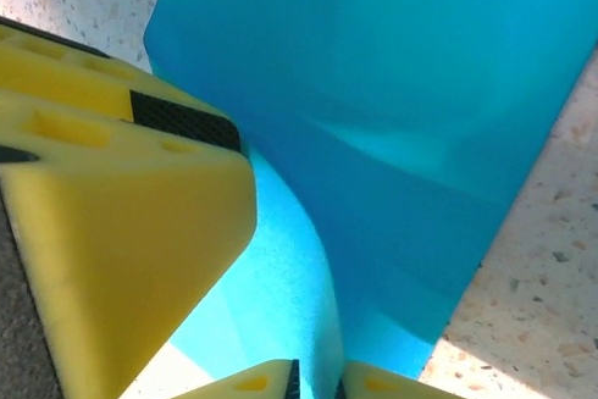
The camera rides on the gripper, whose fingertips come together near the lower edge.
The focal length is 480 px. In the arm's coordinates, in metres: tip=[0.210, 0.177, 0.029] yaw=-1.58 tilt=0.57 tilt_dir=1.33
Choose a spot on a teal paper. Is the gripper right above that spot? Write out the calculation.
Teal paper: at (393, 54)
Where the gripper would land: (369, 321)
Offset right in the picture ≈ 0.003 m
Offset up in the picture ≈ 0.061 m
Picture right, in the arm's axes = (cos(yaw), sin(yaw)) = (cos(-1.58), sin(-1.58)) = (-0.009, -1.000)
Picture up, in the arm's axes = (-sin(yaw), cos(yaw)) = (1.000, -0.009)
Move = offset right × picture right + offset up × picture up = 0.003 × (-0.009, -1.000) + 0.061 × (1.000, -0.009) = (0.061, -0.004) m
Target = tip + move = (0.210, 0.177) + (0.061, -0.004) = (0.271, 0.173) m
Length of the move = √(0.061² + (-0.004)²) = 0.061 m
Lined up (within 0.02 m)? 0.061 ≥ 0.02, so no
